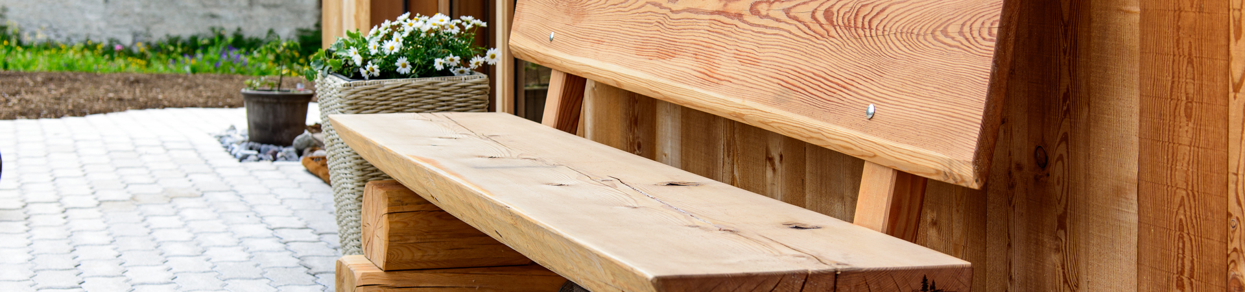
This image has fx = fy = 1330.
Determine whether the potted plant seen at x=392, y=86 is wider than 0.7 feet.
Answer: Yes
